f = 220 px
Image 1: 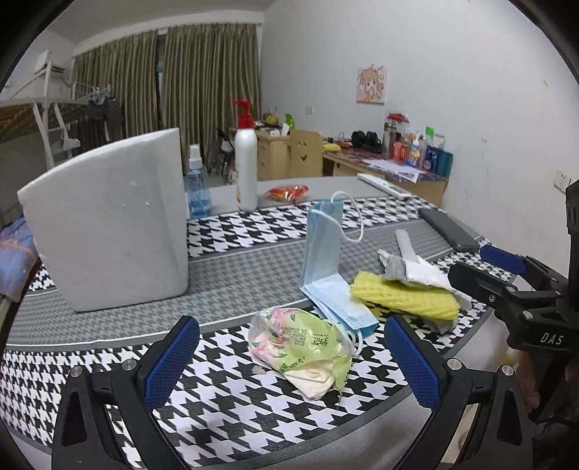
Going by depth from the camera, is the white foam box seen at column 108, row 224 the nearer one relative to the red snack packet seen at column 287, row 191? Yes
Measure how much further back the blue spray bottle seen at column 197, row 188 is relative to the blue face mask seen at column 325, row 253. 0.122 metres
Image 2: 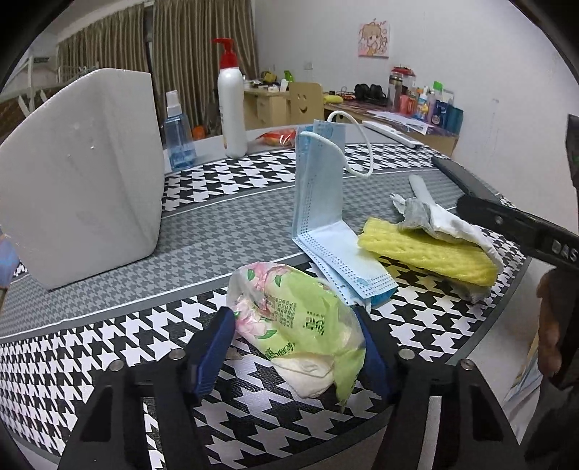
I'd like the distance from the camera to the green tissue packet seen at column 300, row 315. 0.097 metres
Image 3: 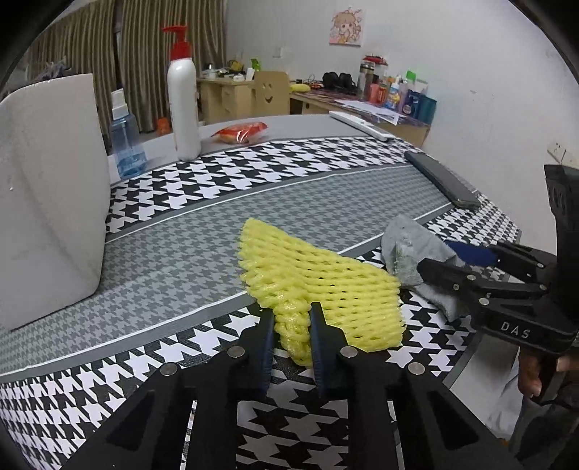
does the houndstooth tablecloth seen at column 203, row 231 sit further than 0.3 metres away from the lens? No
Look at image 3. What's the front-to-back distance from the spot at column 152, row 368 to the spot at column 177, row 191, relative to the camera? 0.116 metres
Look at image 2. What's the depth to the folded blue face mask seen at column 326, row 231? 0.180 metres
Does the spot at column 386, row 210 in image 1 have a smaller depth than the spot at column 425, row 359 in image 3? No
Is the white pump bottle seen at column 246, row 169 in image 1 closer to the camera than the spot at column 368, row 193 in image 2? No
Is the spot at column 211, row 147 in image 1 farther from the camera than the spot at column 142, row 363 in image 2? Yes
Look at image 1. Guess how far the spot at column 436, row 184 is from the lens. 0.915 metres
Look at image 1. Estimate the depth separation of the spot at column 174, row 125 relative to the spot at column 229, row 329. 2.567 metres
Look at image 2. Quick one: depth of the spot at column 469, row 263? 0.121 metres
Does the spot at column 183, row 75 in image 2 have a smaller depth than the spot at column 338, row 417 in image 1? No
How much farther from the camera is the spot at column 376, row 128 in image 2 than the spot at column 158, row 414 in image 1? 0.365 metres
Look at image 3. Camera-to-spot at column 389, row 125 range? 0.639 metres
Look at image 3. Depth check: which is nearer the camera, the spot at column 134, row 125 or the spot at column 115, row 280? The spot at column 115, row 280
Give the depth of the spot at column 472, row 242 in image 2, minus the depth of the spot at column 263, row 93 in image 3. -0.831 metres
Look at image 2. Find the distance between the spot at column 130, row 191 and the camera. 0.128 metres
